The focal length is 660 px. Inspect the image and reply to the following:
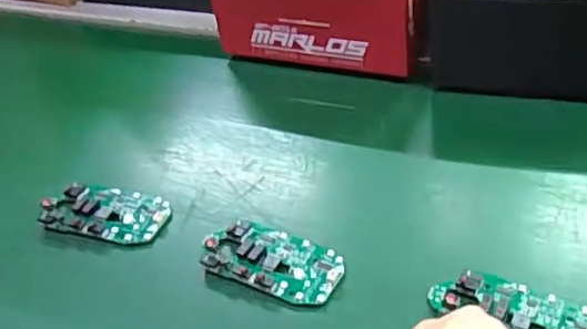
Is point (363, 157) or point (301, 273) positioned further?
point (363, 157)

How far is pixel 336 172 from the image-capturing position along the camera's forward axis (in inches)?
19.21

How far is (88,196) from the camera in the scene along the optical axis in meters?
0.498

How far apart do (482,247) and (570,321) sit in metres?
0.071

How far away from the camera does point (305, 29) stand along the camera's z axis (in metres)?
0.565

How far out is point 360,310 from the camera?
1.281ft

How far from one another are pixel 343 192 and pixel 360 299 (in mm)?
95

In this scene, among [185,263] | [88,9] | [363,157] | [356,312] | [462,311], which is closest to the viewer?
[462,311]

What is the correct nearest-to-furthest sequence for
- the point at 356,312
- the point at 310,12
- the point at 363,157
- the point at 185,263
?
the point at 356,312 < the point at 185,263 < the point at 363,157 < the point at 310,12

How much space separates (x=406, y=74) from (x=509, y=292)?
23.2 centimetres

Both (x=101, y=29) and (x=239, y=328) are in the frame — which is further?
(x=101, y=29)

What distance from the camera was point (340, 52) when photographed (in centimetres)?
55.9

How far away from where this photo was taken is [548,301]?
368 mm

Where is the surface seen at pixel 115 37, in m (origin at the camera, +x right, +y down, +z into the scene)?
(-0.193, -0.140, 0.743)

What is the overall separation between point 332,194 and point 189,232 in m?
0.101

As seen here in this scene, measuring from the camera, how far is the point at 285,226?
0.449m

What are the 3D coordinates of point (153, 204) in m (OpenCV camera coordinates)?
(-0.098, 0.028, 0.486)

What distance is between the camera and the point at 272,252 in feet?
1.409

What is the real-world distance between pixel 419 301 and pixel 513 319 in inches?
2.14

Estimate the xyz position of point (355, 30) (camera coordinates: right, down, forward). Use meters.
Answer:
(0.052, -0.113, 0.546)

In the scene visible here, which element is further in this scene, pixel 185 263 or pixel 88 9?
pixel 88 9

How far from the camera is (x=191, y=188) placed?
19.43 inches

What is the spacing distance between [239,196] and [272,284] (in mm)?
91
